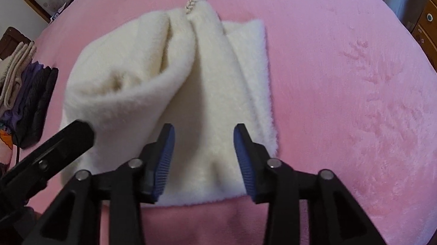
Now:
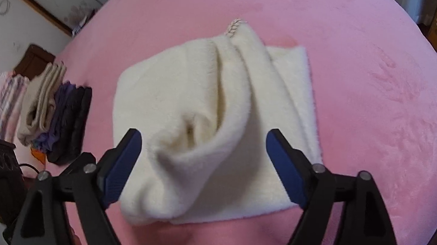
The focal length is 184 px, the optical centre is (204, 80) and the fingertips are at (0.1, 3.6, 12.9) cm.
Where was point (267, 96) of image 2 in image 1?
[213, 64]
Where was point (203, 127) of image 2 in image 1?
[131, 85]
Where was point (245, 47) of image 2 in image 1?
[199, 21]
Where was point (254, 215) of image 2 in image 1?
[197, 202]
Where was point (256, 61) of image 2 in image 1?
[207, 32]
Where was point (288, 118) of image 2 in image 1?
[233, 87]
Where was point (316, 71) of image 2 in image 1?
[274, 45]
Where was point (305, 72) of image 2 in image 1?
[260, 44]
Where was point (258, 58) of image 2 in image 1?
[210, 29]
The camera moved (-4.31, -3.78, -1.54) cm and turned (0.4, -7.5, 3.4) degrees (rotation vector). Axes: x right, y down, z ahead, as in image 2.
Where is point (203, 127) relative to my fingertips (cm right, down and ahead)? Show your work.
Same point in image 1: (131, 85)
Lens distortion: too large to triangulate
Depth ≈ 19.0 cm
Right of the camera = (x − centre x) × depth ÷ focal length = (203 − 204) × 19.0 ÷ 184 = -0.1 cm
Down from the camera = (y − centre y) × depth ÷ focal length = (127 − 80) × 19.0 ÷ 184 = 4.9 cm
From the fingertips = (right, down, depth) − fingertips = (-0.1, 4.9, 19.0) − (0.1, 3.6, 12.9) = (-0.2, 1.3, 6.1) cm
Would the fingertips close on that exact spot? no
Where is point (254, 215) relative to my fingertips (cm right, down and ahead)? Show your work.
Same point in image 1: (197, 202)
Lens distortion: too large to triangulate
Depth ≈ 17.7 cm
Right of the camera ≈ 6.3 cm
Down from the camera ≈ 16.8 cm
From the fingertips = (right, down, depth) − fingertips = (6.3, 16.8, 17.7) − (0.1, 3.6, 12.9) = (6.2, 13.2, 4.8) cm
Would the fingertips close on that exact spot? no
